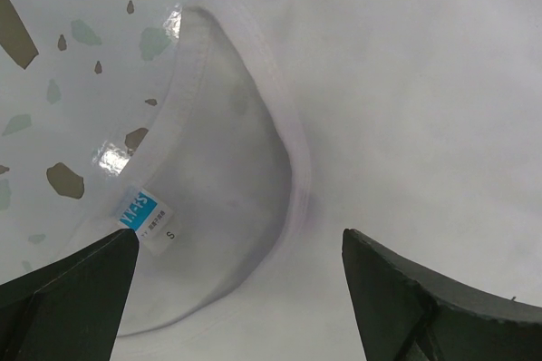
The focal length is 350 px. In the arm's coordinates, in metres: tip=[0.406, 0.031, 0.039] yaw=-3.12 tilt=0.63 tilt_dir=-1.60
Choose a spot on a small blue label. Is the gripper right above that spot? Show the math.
Small blue label: at (141, 207)
Spot straight below the gripper: (238, 216)
Gap right in the image ≈ -0.046 m
Gap up in the image ≈ 0.005 m
Image right, in the arm's axes = (cos(yaw), sin(yaw)) = (cos(-3.12), sin(-3.12)) = (-1.000, -0.022)
Image up, in the arm's axes = (-sin(yaw), cos(yaw)) = (0.022, -1.000)
Move = gap right * image right + gap up * image up = -0.046 * (-1.000, -0.022) + 0.005 * (0.022, -1.000) = (0.046, -0.004) m
New position = tip + move = (0.406, 0.031) + (0.046, -0.004) = (0.452, 0.027) m
Distance to move = sqrt(0.046^2 + (-0.004)^2) = 0.046 m
Lined up (within 0.02 m)? 0.046 >= 0.02, so no
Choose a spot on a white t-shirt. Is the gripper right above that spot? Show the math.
White t-shirt: at (391, 70)
Spot straight below the gripper: (238, 216)
Gap right in the image ≈ 0.071 m
Gap up in the image ≈ 0.069 m
Image right, in the arm's axes = (cos(yaw), sin(yaw)) = (cos(-3.12), sin(-3.12)) = (-1.000, -0.022)
Image up, in the arm's axes = (-sin(yaw), cos(yaw)) = (0.022, -1.000)
Move = gap right * image right + gap up * image up = 0.071 * (-1.000, -0.022) + 0.069 * (0.022, -1.000) = (-0.069, -0.071) m
New position = tip + move = (0.406, 0.031) + (-0.069, -0.071) = (0.337, -0.040) m
Distance to move = sqrt((-0.069)^2 + (-0.071)^2) = 0.099 m
Lined up (within 0.02 m)? 0.099 >= 0.02, so no
